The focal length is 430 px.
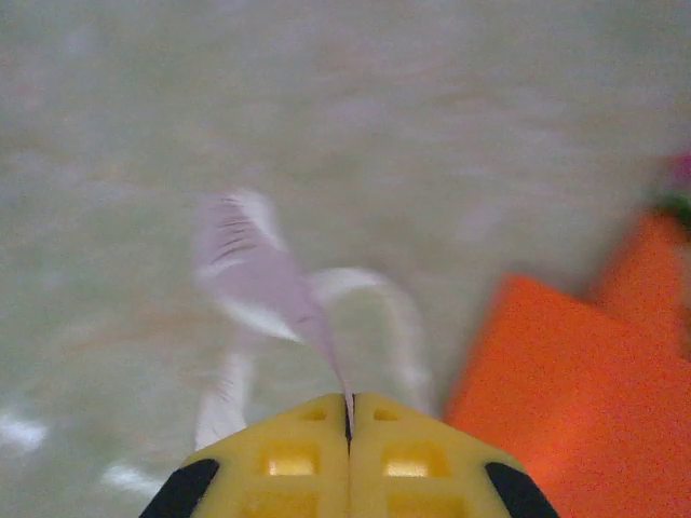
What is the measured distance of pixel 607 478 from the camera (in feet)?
1.031

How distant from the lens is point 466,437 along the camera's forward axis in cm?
7.2

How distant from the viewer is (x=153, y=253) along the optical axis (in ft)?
0.809

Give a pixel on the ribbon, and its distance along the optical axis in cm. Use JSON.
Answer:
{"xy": [260, 275], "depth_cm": 26.3}

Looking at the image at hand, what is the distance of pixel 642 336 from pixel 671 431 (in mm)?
76

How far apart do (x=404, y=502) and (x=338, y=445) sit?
0.047 feet

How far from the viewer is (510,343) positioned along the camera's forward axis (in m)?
0.303

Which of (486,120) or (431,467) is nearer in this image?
(431,467)

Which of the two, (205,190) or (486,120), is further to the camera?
(486,120)

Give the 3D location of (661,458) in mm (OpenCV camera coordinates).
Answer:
(238, 151, 317)

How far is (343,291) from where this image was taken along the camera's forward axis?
278 mm

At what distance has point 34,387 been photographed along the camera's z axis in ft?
0.768

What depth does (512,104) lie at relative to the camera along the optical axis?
304 mm

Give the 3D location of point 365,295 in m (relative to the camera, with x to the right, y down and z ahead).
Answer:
(0.013, 0.024, 0.283)

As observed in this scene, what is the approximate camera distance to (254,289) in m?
0.262

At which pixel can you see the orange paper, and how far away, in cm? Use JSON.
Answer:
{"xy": [583, 400], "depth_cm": 30.8}

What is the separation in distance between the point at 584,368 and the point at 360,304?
0.572 ft

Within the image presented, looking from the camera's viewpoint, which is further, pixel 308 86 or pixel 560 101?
pixel 560 101

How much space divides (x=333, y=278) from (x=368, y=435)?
20.5 centimetres
